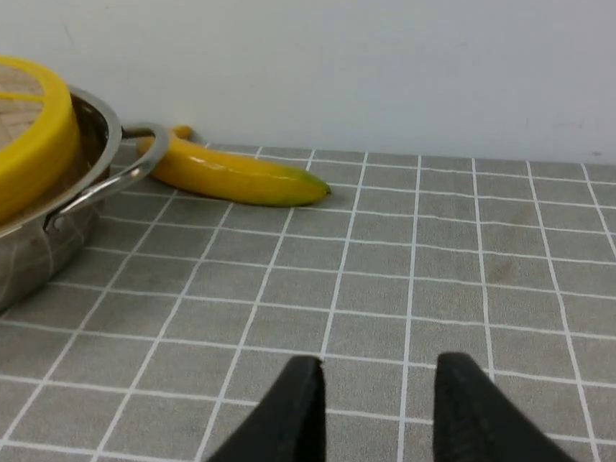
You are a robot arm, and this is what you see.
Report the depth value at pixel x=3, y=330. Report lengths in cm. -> About 39.1 centimeters.
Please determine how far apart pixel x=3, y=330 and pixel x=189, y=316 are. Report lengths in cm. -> approx 10.4 centimeters
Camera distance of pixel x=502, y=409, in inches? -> 3.6 inches from the camera.
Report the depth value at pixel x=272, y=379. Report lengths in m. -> Roughly 0.351 meters.
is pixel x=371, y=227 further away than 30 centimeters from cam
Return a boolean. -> true
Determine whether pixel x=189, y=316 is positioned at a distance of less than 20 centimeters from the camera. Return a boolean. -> false
